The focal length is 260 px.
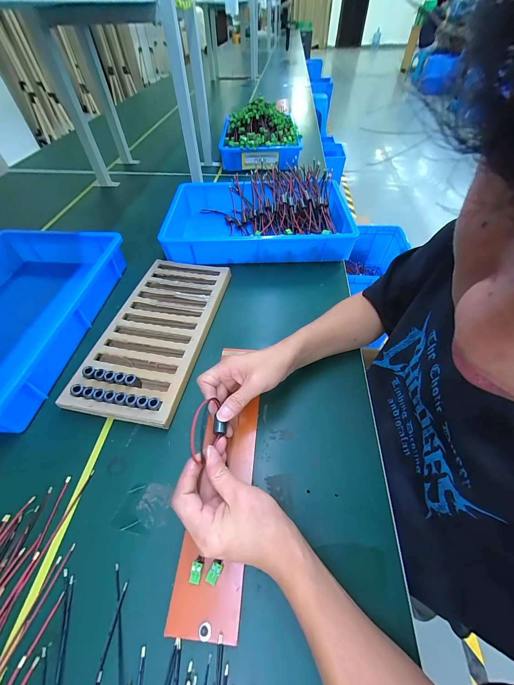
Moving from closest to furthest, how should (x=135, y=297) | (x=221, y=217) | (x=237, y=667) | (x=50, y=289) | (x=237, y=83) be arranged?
(x=237, y=667)
(x=135, y=297)
(x=50, y=289)
(x=221, y=217)
(x=237, y=83)

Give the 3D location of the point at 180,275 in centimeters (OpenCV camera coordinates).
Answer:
(-16.5, -14.7, 57.3)

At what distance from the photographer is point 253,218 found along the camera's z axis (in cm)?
70.2

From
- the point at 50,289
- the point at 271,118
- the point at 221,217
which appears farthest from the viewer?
the point at 271,118

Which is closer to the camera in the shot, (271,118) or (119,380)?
(119,380)

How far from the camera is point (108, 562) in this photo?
0.30m

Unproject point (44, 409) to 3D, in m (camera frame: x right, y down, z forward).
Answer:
(-0.340, 0.107, 0.422)

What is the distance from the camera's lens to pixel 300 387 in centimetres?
42.9

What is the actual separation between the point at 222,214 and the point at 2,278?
544mm

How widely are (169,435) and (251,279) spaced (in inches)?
14.54

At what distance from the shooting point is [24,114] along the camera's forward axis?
69.62 inches

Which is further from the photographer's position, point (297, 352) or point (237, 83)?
point (237, 83)

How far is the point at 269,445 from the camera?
376mm

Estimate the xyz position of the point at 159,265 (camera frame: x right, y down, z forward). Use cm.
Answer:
(-21.5, -17.0, 58.2)

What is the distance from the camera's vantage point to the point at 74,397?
39.5 cm

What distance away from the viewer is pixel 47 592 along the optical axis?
0.28 m

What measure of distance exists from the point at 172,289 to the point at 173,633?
497 millimetres

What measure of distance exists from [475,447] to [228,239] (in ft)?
1.69

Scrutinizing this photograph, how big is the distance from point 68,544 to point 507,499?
1.437ft

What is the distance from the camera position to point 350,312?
423mm

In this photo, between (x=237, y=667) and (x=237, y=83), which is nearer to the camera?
(x=237, y=667)

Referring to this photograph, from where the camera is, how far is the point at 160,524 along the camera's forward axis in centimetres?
32.2

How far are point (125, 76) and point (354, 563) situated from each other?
3.01 m
